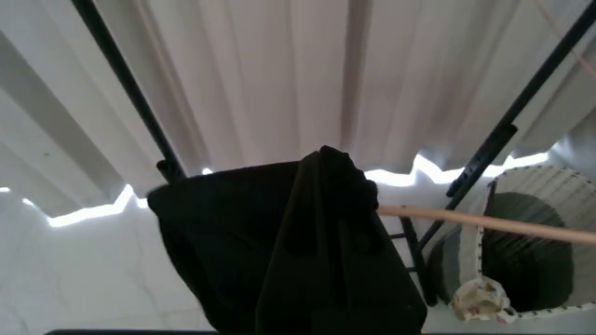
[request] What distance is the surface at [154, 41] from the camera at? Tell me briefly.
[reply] Roughly 803mm from the viewpoint.
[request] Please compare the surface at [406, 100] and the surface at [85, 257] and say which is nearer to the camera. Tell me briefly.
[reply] The surface at [406, 100].
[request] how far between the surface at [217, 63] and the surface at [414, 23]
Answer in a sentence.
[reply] It's about 550mm.
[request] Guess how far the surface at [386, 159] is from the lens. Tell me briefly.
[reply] Estimated at 1267mm.
